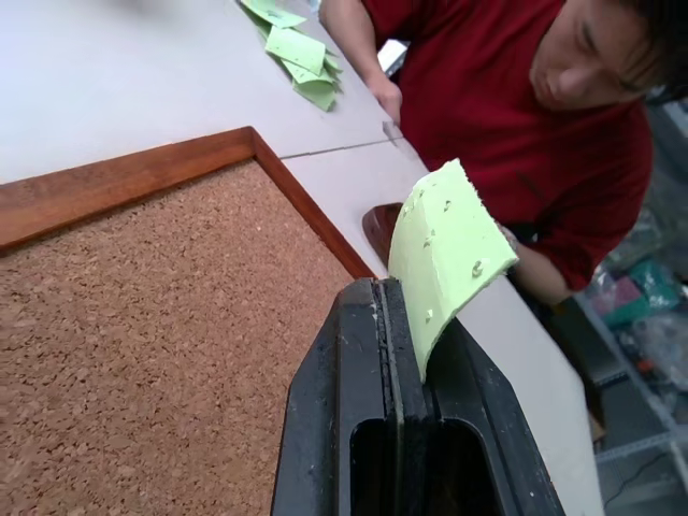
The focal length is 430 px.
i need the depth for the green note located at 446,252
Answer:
2.8 inches
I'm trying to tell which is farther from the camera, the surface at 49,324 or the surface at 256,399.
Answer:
The surface at 256,399
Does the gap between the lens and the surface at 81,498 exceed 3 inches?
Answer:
Yep
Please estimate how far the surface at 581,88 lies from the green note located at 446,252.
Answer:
22.5 inches
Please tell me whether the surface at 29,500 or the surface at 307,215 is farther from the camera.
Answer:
The surface at 307,215
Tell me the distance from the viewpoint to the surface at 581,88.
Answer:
20.5 inches
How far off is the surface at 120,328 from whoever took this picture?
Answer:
5.2 inches
